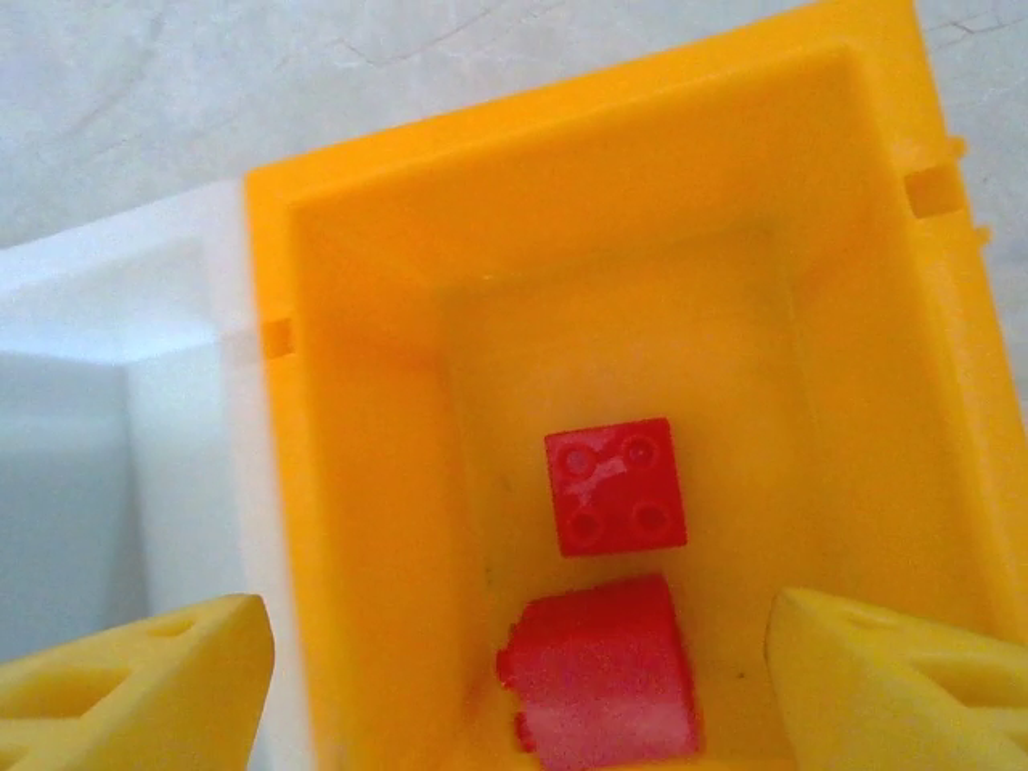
Camera-to-red block located at (615, 490) range? -> I'd estimate 15.5 cm.
What's the range from the camera to the orange bin located at (715, 233)? -> The orange bin located at (715, 233) sits about 17.2 cm away.
Checking: how far is the red block located at (615, 490) from the orange bin located at (715, 233)? -> It's about 7.6 cm.
Quick one: is the red block located at (615, 490) under 4.1 cm wide? -> Yes
